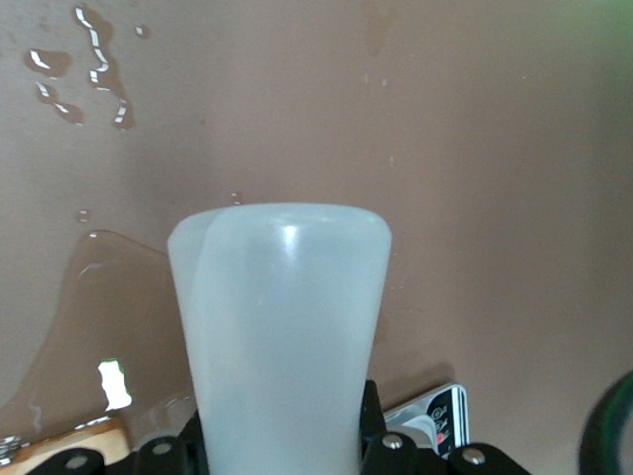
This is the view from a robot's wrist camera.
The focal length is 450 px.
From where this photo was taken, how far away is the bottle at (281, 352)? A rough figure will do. 4 inches.
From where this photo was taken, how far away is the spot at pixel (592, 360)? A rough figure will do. 23 inches.
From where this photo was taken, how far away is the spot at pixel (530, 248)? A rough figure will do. 19 inches.
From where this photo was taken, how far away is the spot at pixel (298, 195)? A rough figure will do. 14 inches.
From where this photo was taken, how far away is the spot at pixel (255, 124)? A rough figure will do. 13 inches.
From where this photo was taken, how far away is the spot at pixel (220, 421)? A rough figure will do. 5 inches.
